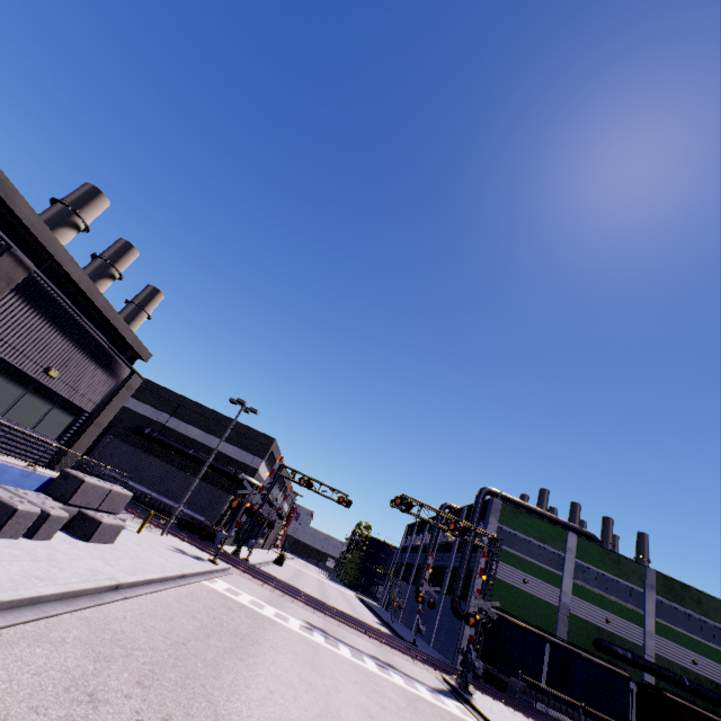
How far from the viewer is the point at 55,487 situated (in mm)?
12914

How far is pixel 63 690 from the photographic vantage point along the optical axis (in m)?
5.56

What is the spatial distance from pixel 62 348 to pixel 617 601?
156 ft

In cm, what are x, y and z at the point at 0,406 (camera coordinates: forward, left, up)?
(1205, 1204, -153)

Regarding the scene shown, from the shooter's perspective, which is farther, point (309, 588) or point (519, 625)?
point (309, 588)

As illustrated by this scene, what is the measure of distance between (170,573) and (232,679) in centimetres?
736

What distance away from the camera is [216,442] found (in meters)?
37.5

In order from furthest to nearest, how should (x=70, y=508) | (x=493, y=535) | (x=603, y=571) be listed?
(x=603, y=571)
(x=493, y=535)
(x=70, y=508)

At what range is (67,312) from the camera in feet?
42.0

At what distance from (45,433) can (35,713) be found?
12442 mm

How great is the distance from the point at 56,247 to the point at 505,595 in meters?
43.2

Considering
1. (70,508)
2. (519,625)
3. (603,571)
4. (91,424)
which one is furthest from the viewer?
(603,571)

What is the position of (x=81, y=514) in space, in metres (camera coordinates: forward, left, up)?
(13.48, 10.42, -5.75)

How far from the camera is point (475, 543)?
1006 inches

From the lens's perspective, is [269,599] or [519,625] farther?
[519,625]

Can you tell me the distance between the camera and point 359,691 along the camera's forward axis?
12.6 m

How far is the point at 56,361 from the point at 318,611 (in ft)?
71.4

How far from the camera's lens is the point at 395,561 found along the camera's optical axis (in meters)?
69.3

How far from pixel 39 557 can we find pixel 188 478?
23.0 meters

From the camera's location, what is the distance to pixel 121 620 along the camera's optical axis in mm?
8945

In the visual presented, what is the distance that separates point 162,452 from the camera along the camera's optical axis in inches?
1433

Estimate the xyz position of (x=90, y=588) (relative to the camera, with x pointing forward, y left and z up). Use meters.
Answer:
(9.20, 6.88, -5.82)
